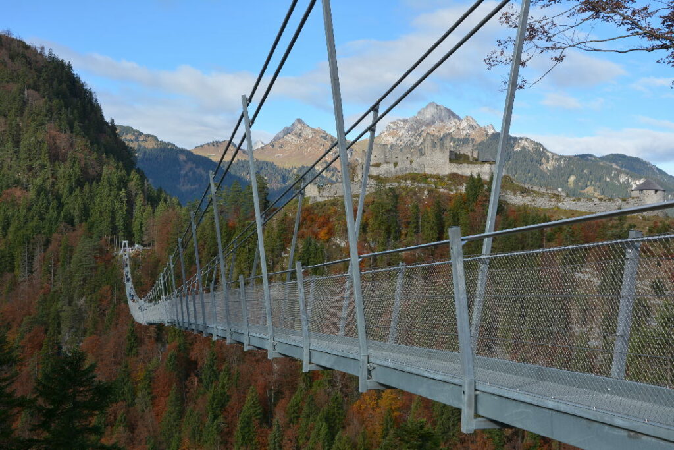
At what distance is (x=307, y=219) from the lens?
188ft

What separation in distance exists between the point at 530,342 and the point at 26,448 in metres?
17.9

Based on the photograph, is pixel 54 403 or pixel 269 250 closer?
pixel 54 403

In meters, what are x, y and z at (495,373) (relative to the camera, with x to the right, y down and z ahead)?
(0.73, 0.69, 3.06)

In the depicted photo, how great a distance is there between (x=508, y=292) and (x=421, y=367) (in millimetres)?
844

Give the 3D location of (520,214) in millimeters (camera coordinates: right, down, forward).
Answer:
(14260, -816, 51406)

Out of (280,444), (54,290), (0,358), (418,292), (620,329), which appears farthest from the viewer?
(54,290)

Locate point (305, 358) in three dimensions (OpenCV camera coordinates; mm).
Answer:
(-271, 1158, 5750)

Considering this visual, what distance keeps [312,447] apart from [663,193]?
3917 cm

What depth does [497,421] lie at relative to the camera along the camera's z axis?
291 centimetres

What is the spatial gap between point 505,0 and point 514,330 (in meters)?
1.96

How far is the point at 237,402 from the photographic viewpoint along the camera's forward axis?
5012cm

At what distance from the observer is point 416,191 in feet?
215

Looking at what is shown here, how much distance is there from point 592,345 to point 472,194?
56749 mm

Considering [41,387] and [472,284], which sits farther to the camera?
[41,387]

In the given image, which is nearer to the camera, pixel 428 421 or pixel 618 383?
pixel 618 383

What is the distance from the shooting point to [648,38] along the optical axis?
18.4ft

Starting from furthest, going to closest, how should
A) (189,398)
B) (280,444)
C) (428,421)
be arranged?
(189,398)
(280,444)
(428,421)

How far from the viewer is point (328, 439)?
41500 millimetres

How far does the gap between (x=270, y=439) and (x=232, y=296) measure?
37019mm

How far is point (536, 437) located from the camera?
32.1 meters

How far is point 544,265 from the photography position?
2711 mm

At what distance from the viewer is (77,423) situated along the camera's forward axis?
2008 centimetres
